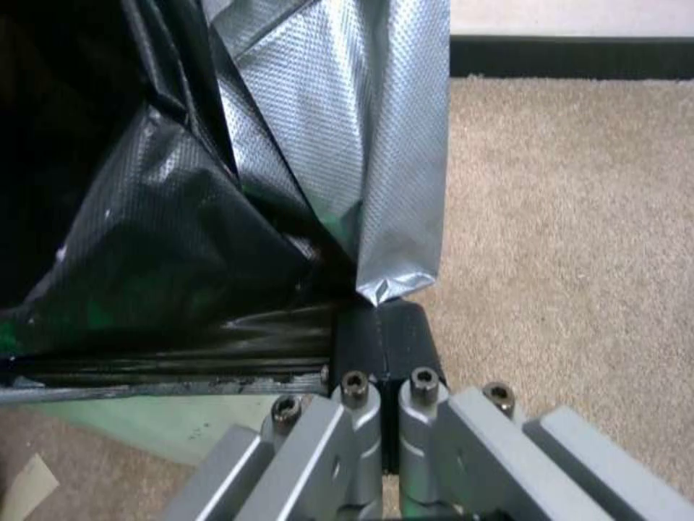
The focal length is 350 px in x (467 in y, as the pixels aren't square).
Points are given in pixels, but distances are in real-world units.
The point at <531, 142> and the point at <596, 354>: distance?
9.2 inches
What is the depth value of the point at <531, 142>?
19.3 inches
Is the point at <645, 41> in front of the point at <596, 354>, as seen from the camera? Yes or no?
No
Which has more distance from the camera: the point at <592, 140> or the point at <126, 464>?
The point at <592, 140>
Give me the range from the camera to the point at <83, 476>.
11.9 inches
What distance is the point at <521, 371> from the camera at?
14.0 inches
